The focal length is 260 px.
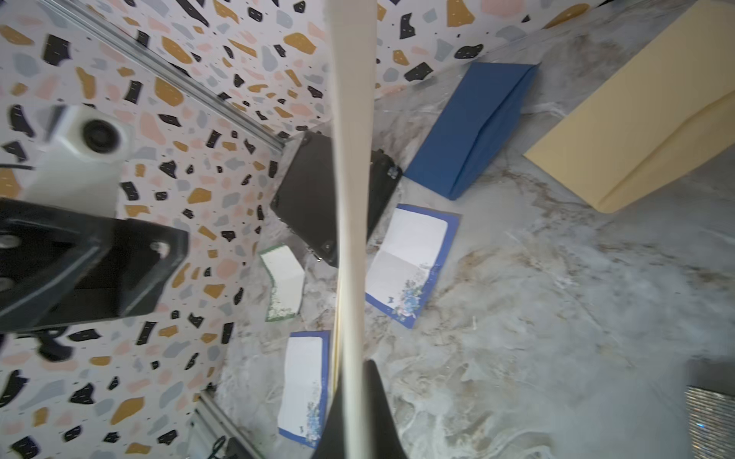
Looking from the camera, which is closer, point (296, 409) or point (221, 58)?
point (296, 409)

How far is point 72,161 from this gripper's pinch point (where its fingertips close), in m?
0.232

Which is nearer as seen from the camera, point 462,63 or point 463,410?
point 463,410

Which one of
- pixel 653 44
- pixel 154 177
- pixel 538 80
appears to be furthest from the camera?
pixel 154 177

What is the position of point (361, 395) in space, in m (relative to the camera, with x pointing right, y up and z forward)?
(0.000, -0.044, 0.073)

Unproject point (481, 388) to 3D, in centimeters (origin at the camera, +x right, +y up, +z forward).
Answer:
(14.0, -17.7, 30.4)

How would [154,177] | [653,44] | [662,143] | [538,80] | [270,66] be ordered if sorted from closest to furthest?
[662,143]
[653,44]
[538,80]
[270,66]
[154,177]

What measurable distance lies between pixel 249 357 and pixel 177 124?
58.9 centimetres

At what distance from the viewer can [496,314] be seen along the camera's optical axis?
31.7cm

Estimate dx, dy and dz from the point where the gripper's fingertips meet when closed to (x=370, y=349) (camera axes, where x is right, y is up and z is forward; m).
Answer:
(0.013, -0.132, 0.319)

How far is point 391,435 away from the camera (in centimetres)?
6.2

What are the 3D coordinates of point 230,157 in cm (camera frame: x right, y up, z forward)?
(-39.7, 19.8, 77.9)

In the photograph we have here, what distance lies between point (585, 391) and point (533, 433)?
0.217 feet

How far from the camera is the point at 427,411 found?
33.3 centimetres

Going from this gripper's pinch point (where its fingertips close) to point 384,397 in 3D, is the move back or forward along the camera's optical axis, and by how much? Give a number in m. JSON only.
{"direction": "back", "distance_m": 0.019}

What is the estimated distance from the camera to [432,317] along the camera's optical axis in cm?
36.6

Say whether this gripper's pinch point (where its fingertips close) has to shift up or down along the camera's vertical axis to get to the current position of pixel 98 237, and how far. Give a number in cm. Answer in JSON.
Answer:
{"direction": "up", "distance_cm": 4.6}

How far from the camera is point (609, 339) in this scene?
0.820 feet

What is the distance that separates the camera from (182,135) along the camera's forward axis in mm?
689

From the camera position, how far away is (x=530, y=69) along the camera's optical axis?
0.379 m

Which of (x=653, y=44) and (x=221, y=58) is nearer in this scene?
(x=653, y=44)

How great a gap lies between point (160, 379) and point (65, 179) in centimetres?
68.7

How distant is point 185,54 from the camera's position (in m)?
0.600

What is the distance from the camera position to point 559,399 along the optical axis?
0.853ft

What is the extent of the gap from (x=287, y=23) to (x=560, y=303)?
1.940 ft

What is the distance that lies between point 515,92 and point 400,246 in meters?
0.276

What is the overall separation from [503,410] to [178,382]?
77.3 centimetres
